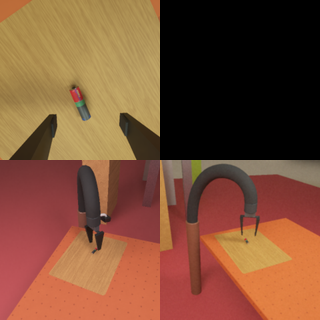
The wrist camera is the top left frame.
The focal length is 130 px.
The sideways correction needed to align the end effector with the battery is 0.8 cm left.
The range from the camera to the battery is 17.7 cm.
